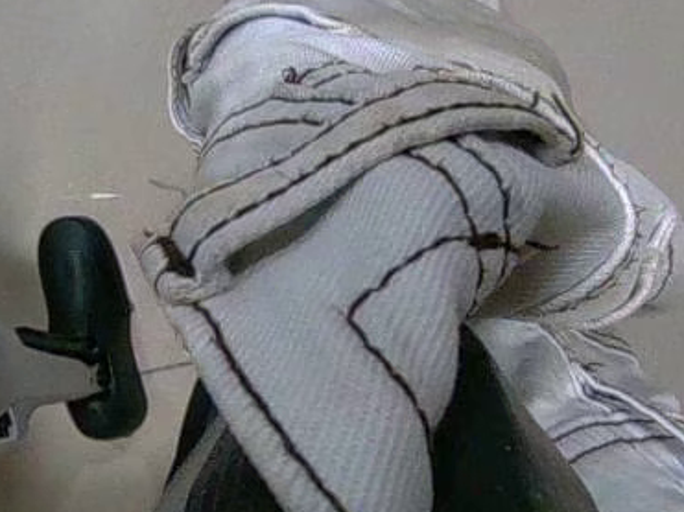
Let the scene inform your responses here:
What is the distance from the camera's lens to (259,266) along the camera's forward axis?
66 millimetres

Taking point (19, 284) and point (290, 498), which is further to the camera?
point (19, 284)

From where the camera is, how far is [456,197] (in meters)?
0.069

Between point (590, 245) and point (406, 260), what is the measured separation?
47mm

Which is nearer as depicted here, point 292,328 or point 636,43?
point 292,328

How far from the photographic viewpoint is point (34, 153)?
0.609 m

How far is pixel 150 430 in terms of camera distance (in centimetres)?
63.8

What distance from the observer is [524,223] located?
0.078 meters

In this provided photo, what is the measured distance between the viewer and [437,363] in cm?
6.3

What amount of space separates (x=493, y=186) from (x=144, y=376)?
605 mm

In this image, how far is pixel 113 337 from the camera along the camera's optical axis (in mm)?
612

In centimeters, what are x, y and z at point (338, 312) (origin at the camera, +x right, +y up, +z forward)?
(0.0, -0.5, 6.2)

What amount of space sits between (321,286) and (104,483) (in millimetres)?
655

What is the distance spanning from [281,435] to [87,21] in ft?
2.015

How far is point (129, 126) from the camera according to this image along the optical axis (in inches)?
23.64

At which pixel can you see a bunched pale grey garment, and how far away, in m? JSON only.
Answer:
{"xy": [395, 242], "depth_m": 0.065}

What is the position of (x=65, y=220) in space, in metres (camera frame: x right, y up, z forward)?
(-0.231, 0.030, 0.606)
